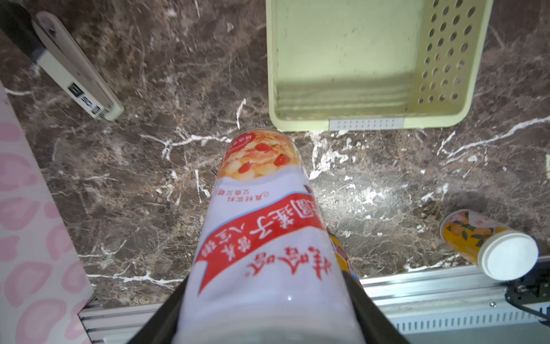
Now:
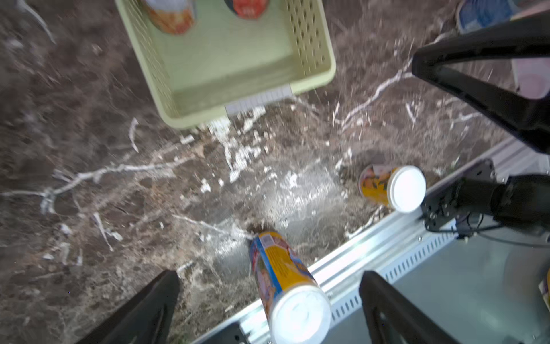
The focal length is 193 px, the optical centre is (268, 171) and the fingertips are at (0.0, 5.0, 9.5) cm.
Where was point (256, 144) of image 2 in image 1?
[345, 151]
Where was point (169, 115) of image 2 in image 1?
[276, 113]
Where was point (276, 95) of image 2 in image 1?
[385, 124]
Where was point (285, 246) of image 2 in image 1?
[341, 253]
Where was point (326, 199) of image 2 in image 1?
[398, 226]
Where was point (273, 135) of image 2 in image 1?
[366, 147]
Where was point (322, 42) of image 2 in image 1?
[464, 78]
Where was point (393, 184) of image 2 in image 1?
[492, 246]
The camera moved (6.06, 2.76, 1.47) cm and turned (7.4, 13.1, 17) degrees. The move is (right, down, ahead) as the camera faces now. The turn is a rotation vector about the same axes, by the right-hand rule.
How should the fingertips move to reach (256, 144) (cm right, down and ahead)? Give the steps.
In image 1: (345, 151)
Lens distortion: small
Corrected for the turn = (345, 151) rotated by (-7.4, -13.1, -17) degrees = (293, 162)
Parallax in x = 293 - 256 = 37 px
Pixels from centre = 293 - 268 = 25 px
Depth = (focal length · move right - pixels from centre · move ahead) / parallax = (193 · 6.06 - 25 · 1.47) / 37 = (1169.58 - 36.75) / 37 = 1132.83 / 37 = 30.6 cm
Right of the camera ≈ -1.9 cm
Down from the camera ≈ -4.0 cm
Offset = (right, down, depth) - fingertips = (-1.9, -4.0, 30.6) - (0.0, 5.0, 9.5) = (-1.9, -9.0, 21.1) cm
Would closing now pinch that exact spot? no
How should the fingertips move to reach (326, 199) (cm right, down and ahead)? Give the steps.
In image 1: (398, 226)
Lens distortion: small
Corrected for the turn = (398, 226) rotated by (-7.4, -13.1, -17) degrees = (357, 214)
Parallax in x = 357 - 326 = 31 px
Pixels from centre = 357 - 268 = 89 px
Depth = (focal length · move right - pixels from centre · move ahead) / parallax = (193 · 6.06 - 89 · 1.47) / 31 = (1169.58 - 130.83) / 31 = 1038.75 / 31 = 33.5 cm
Right of the camera ≈ 10.0 cm
Down from the camera ≈ 4.6 cm
Offset = (right, down, depth) - fingertips = (10.0, 4.6, 33.5) - (0.0, 5.0, 9.5) = (10.0, -0.4, 24.0) cm
Would closing now pinch that exact spot? no
